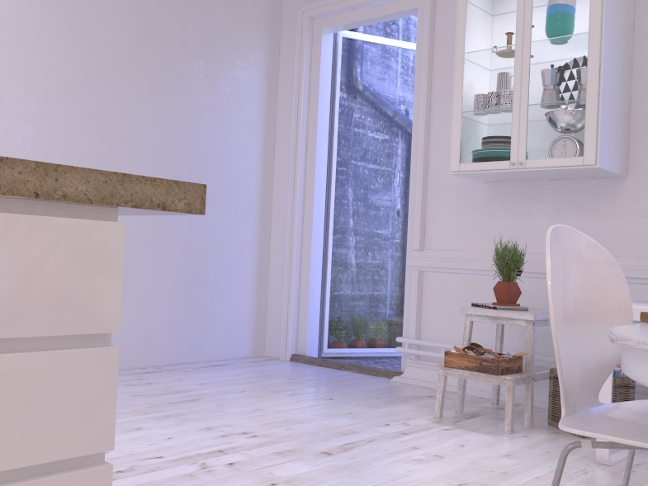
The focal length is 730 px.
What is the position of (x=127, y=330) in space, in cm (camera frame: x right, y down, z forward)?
(-122, 54, 456)

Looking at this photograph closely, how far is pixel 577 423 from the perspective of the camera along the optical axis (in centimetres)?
147

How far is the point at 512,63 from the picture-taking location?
3.75 meters

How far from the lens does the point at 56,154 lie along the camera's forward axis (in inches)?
165

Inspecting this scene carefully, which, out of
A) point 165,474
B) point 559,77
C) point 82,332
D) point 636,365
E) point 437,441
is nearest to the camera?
point 82,332

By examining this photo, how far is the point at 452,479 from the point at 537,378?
43.7 inches

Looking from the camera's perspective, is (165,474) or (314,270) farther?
(314,270)

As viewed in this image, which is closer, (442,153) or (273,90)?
(442,153)

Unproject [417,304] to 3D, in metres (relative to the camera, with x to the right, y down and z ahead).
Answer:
(0.57, 0.38, 4.49)

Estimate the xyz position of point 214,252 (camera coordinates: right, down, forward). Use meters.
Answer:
(-0.76, 0.07, 5.06)

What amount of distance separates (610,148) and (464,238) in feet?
3.51

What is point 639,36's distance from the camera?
12.2 ft

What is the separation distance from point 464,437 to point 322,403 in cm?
87

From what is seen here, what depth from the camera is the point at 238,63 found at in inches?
204

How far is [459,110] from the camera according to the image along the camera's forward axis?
3.95 m

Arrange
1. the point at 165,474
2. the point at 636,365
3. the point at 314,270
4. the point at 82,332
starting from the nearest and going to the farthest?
the point at 82,332 < the point at 636,365 < the point at 165,474 < the point at 314,270

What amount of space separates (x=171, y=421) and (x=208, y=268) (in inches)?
75.4

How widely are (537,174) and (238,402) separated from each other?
1935mm

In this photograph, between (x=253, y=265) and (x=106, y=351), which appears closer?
(x=106, y=351)

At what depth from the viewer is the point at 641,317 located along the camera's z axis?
1710 mm

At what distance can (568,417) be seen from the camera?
4.92ft

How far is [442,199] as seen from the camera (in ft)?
14.6

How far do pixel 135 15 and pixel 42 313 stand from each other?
4.04 meters
